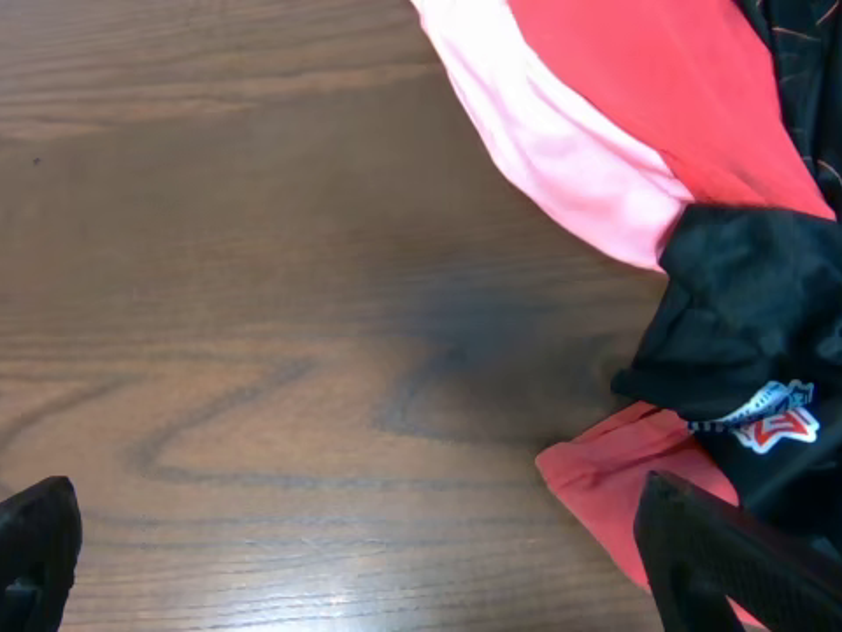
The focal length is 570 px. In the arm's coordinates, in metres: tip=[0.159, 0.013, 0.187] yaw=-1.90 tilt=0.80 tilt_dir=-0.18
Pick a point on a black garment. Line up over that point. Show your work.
Black garment: at (779, 334)
Where the gripper would land: (414, 526)
Error right in the image ≈ 0.175 m
Error up in the image ≈ 0.085 m
Image right, in the arm's axes = (cos(yaw), sin(yaw)) = (cos(-1.90), sin(-1.90)) = (-0.323, -0.946)
Image up, in the arm's axes = (-sin(yaw), cos(yaw)) = (0.946, -0.323)
Move = error right * image right + error up * image up = 0.175 * (-0.323, -0.946) + 0.085 * (0.946, -0.323) = (0.024, -0.193) m
Goal = tip + move = (0.159, 0.013) + (0.024, -0.193) = (0.183, -0.180) m
Length of the move = sqrt(0.024^2 + (-0.193)^2) = 0.194 m
Lined up to begin with (within 0.02 m)? 0.194 >= 0.02, so no
